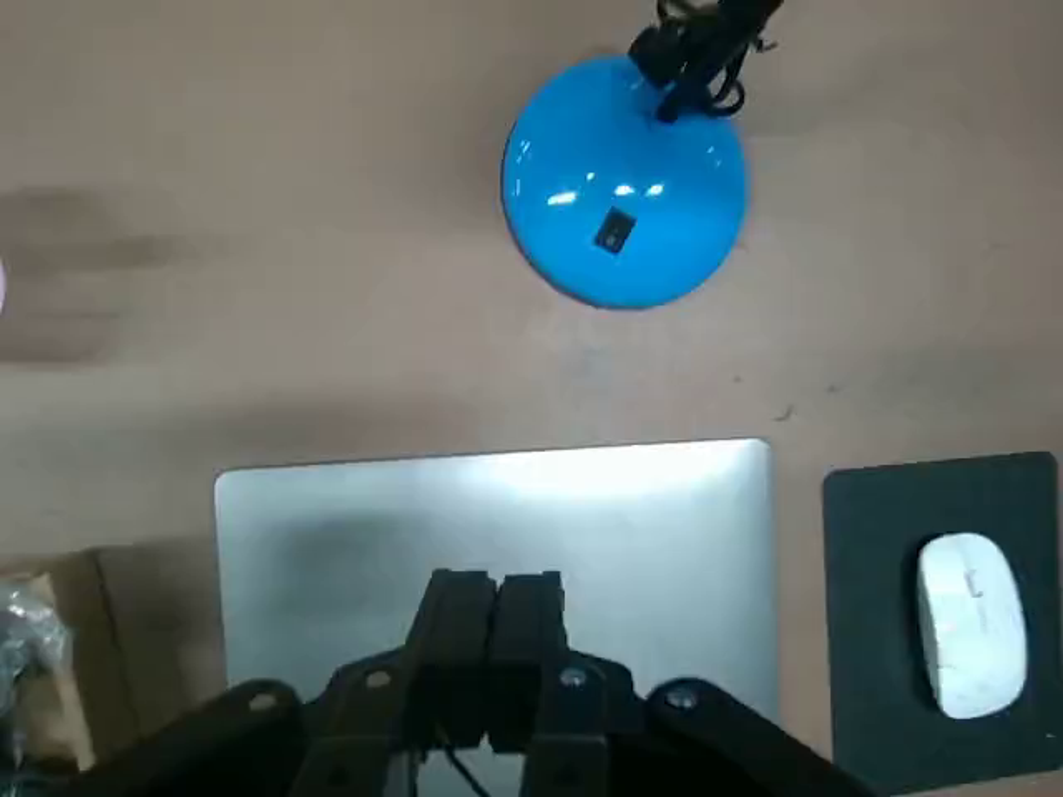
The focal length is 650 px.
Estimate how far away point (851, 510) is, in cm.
38.9
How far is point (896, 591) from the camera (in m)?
0.39
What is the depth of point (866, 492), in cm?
39.0
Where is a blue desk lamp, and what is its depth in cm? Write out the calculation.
Position in the image: (622, 161)
Opposite edges: (516, 122), (743, 163)
Size in the image = √((743 - 516)² + (163 - 122)²) = 231 px
Real size ≈ 13.0 cm
Depth = focal length × real size / size in the image = 650 × 13.0 / 231 = 36.6 cm
